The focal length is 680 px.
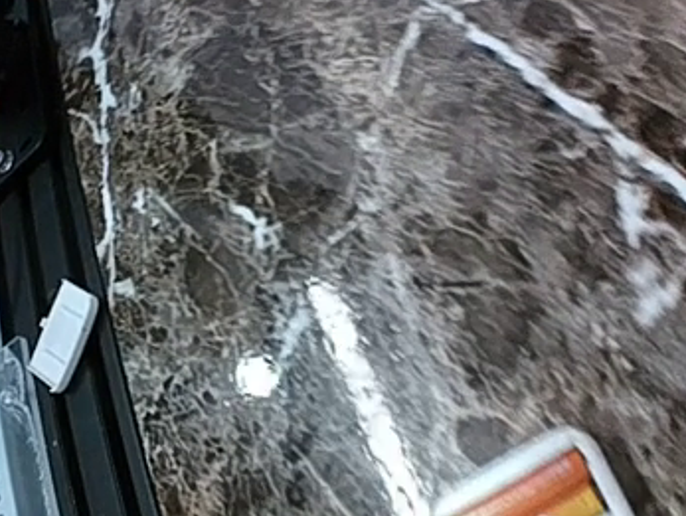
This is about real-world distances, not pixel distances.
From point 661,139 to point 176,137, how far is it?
0.674 ft

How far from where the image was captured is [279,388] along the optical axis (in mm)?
239

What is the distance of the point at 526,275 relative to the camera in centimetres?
20.8

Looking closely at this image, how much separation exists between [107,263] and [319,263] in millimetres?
114

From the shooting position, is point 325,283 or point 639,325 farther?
point 325,283

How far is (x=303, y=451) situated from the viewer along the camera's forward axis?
0.228 metres

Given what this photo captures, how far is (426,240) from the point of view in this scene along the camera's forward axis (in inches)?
8.98

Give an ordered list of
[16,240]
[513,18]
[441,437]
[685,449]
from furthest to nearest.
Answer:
1. [16,240]
2. [513,18]
3. [441,437]
4. [685,449]

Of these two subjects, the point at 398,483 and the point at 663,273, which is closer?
the point at 663,273

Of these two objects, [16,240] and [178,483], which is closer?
[178,483]

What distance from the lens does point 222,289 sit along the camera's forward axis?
10.38 inches

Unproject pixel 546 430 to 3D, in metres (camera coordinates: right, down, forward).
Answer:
(0.061, 0.050, 0.192)

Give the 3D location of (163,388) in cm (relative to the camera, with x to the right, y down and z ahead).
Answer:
(-7.2, 5.3, 26.5)

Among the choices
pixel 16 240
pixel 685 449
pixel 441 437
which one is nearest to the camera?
pixel 685 449

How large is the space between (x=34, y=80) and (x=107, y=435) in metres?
0.222

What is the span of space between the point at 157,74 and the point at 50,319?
133 millimetres

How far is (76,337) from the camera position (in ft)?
0.951

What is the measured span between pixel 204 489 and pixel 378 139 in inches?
5.73

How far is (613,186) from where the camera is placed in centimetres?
20.1

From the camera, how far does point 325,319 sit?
238 millimetres

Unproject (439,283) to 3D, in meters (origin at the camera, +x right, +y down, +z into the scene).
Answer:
(0.032, 0.008, 0.222)

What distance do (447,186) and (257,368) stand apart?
0.310 feet

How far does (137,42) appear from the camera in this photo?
13.31 inches
